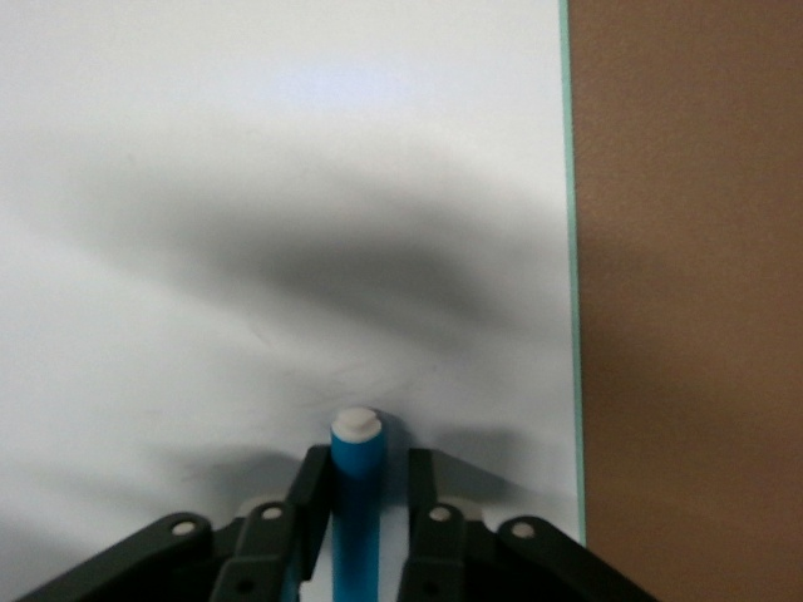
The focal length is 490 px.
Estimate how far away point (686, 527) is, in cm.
16.8
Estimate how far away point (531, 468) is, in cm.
16.1
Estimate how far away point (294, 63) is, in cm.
13.5
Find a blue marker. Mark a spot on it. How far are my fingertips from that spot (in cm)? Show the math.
Where the fingertips would meet: at (372, 479), depth ≈ 16.4 cm
Blue marker: at (356, 503), depth ≈ 14.9 cm
Ahead = object depth − fingertip depth = 14.9 − 16.4 = -1.5 cm
Right of the fingertips ≈ -0.4 cm
Down from the fingertips ≈ 0.2 cm
Distance = √(ahead² + right² + down²) = √((-1.5)² + (-0.4)² + 0.2²) = 1.6 cm
